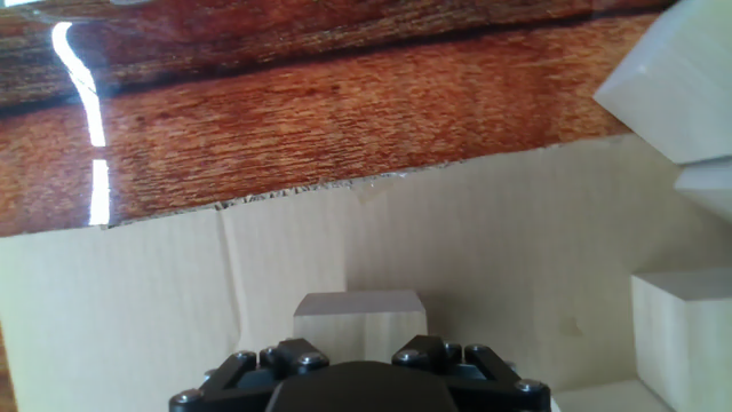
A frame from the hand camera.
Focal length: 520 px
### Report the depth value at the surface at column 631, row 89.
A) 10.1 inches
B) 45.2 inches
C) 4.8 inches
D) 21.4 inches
A

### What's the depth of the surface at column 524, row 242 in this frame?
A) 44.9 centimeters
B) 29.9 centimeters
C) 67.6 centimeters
B

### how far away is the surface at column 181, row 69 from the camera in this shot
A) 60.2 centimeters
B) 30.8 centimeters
B

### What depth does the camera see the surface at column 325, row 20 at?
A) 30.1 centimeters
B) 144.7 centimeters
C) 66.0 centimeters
A

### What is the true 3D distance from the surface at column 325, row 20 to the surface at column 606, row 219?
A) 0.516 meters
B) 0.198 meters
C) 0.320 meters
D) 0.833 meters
B

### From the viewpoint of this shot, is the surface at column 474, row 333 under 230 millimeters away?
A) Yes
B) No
B

